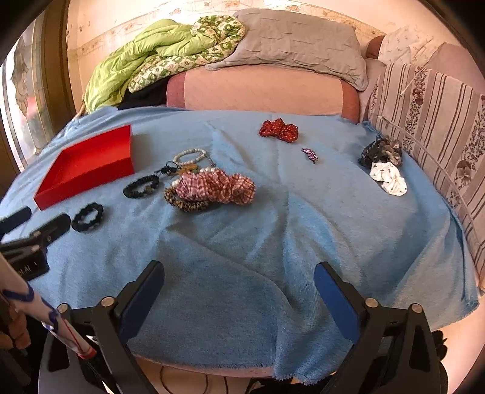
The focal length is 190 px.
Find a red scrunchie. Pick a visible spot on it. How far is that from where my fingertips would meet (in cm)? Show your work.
Where the fingertips would meet: at (240, 260), depth: about 12.9 cm
Red scrunchie: at (214, 185), depth: about 20.7 cm
Ahead = object depth - fingertip depth = 20.7 - 12.9 = 7.8 cm
Right of the fingertips: about -2.9 cm
Down from the fingertips: about -6.3 cm
Straight-line distance = sqrt(ahead^2 + right^2 + down^2) = sqrt(7.8^2 + (-2.9)^2 + (-6.3)^2) = 10.4 cm
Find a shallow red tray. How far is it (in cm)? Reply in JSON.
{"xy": [96, 160], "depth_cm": 33.5}
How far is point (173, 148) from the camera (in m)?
0.36
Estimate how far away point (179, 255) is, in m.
0.17
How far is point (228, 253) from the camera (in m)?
0.18
